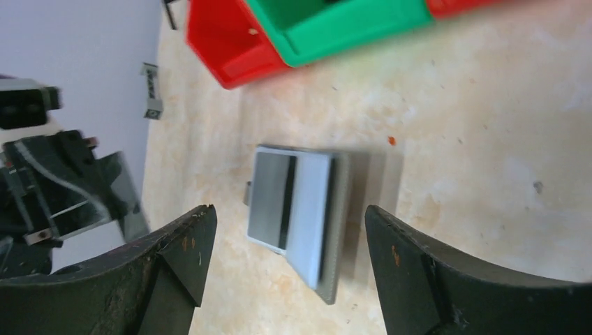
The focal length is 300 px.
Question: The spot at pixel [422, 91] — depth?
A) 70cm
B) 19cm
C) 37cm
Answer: B

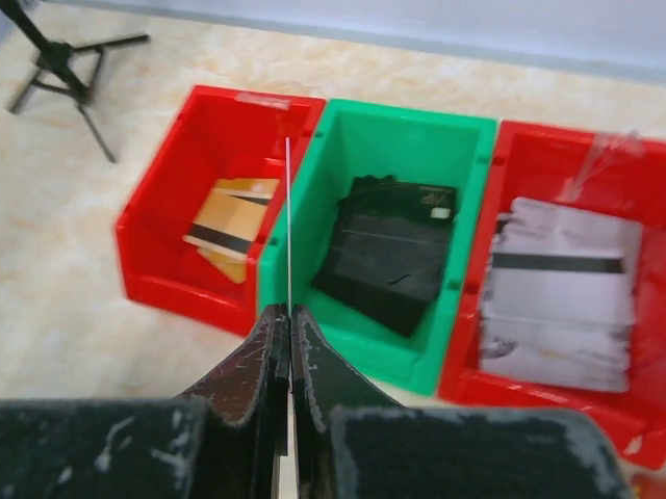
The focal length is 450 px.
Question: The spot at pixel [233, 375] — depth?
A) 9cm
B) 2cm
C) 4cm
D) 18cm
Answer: A

